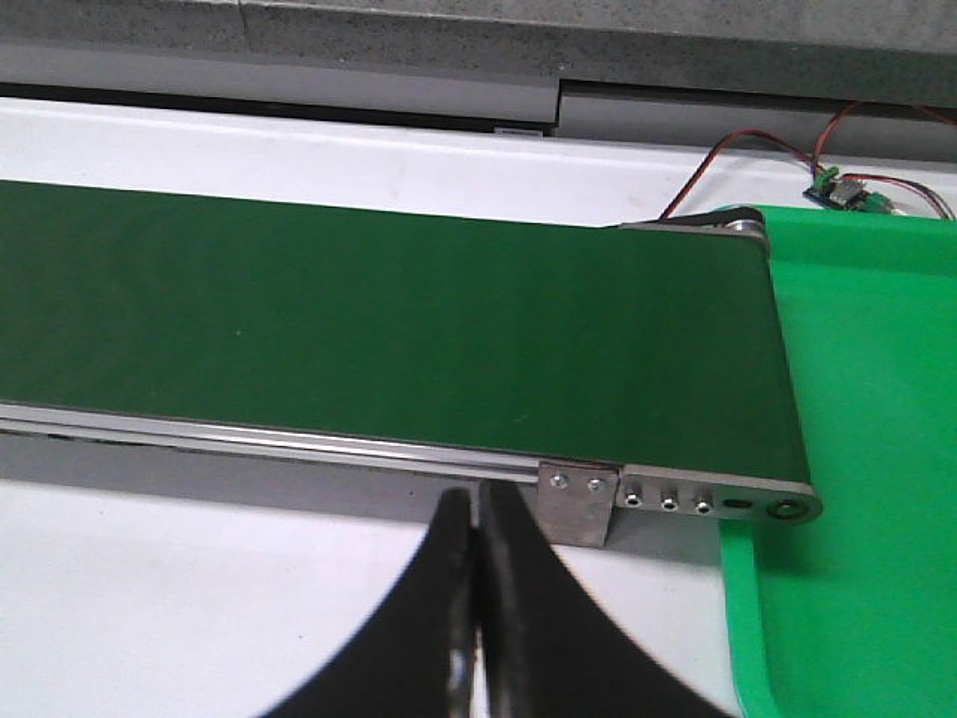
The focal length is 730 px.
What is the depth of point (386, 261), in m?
0.380
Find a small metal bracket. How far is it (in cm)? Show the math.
Pixel: (576, 492)
Edge pixels: (537, 499), (612, 508)
Span in pixels = √((612 − 537)² + (508 − 499)²) = 76 px
True span ≈ 3.3 cm
Depth = focal length × true span / span in pixels = 730 × 3.3 / 76 = 31.7 cm
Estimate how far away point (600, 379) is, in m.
0.330
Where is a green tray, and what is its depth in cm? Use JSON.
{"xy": [842, 602], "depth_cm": 32.9}
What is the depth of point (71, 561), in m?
0.349
